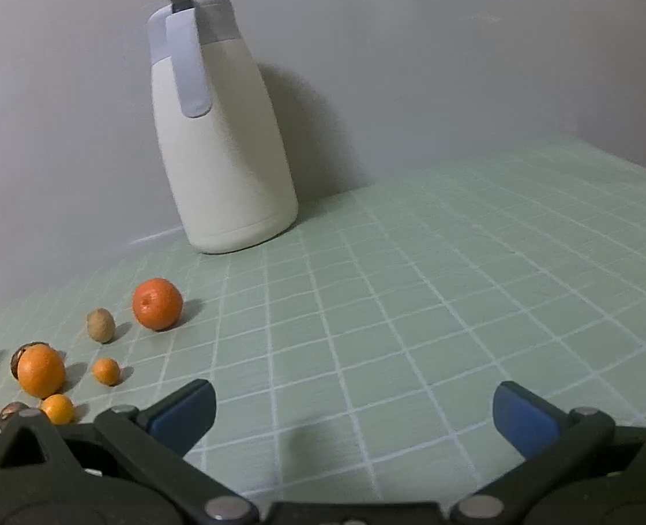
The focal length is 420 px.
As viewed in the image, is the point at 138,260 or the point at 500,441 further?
the point at 138,260

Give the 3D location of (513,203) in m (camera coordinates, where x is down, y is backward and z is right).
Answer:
(-0.057, -0.373, 0.178)

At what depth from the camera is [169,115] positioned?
371mm

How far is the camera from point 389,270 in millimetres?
305

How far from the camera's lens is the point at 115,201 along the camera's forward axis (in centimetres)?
51.0

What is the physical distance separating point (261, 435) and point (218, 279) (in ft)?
0.66

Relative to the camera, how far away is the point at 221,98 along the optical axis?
14.28 inches

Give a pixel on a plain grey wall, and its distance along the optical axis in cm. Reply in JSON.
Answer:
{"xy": [424, 36], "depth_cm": 47.5}

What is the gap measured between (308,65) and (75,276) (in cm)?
39.4

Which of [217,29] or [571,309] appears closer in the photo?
[571,309]

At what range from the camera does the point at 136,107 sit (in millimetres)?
473

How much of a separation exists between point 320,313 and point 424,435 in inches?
4.95

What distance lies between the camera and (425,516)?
53mm

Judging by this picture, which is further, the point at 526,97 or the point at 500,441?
the point at 526,97

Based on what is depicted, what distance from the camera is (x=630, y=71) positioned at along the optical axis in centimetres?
50.8

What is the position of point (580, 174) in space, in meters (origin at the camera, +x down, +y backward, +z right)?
(-0.103, -0.411, 0.285)

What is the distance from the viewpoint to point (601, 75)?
0.51 metres

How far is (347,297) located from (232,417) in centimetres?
11.7

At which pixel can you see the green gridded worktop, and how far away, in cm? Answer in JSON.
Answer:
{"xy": [482, 266], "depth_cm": 27.6}
